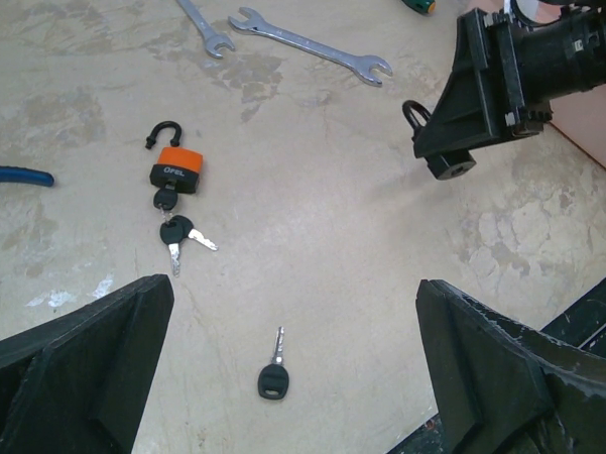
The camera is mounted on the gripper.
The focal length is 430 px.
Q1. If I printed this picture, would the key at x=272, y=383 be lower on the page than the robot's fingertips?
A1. yes

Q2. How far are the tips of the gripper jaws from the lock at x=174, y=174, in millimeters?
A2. about 315mm

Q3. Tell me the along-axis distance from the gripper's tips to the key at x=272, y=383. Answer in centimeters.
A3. about 5.9cm

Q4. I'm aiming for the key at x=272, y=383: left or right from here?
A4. left

